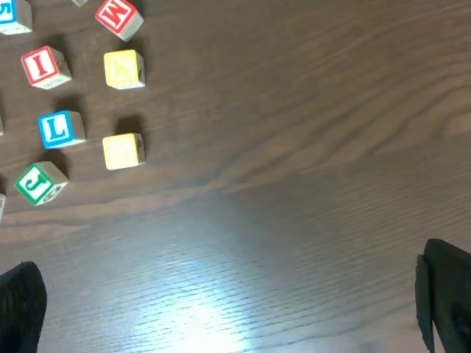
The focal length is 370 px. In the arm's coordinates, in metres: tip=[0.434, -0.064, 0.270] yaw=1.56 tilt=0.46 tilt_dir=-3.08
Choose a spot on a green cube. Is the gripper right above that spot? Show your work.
Green cube: at (42, 182)
Where the gripper would land: (230, 189)
Offset right in the picture ≈ -0.177 m
Offset up in the picture ≈ 0.007 m
Picture right, in the arm's axes = (cos(yaw), sin(yaw)) = (cos(1.56), sin(1.56)) = (0.011, 1.000)
Picture up, in the arm's axes = (-sin(yaw), cos(yaw)) = (-1.000, 0.011)
Move = offset right * picture right + offset up * picture up = -0.177 * (0.011, 1.000) + 0.007 * (-1.000, 0.011) = (-0.009, -0.177) m
Target = tip + move = (0.434, -0.064) + (-0.009, -0.177) = (0.425, -0.241) m
Length of the move = sqrt((-0.009)^2 + (-0.177)^2) = 0.177 m
Lined up (within 0.02 m)? 0.177 >= 0.02, so no
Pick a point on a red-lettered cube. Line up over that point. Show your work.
Red-lettered cube: at (45, 62)
Where the gripper would land: (230, 189)
Offset right in the picture ≈ -0.175 m
Offset up in the picture ≈ 0.120 m
Picture right, in the arm's axes = (cos(yaw), sin(yaw)) = (cos(1.56), sin(1.56)) = (0.011, 1.000)
Picture up, in the arm's axes = (-sin(yaw), cos(yaw)) = (-1.000, 0.011)
Move = offset right * picture right + offset up * picture up = -0.175 * (0.011, 1.000) + 0.120 * (-1.000, 0.011) = (-0.122, -0.174) m
Target = tip + move = (0.434, -0.064) + (-0.122, -0.174) = (0.312, -0.238) m
Length of the move = sqrt((-0.122)^2 + (-0.174)^2) = 0.213 m
Already lined up (within 0.02 m)? 0.213 >= 0.02, so no
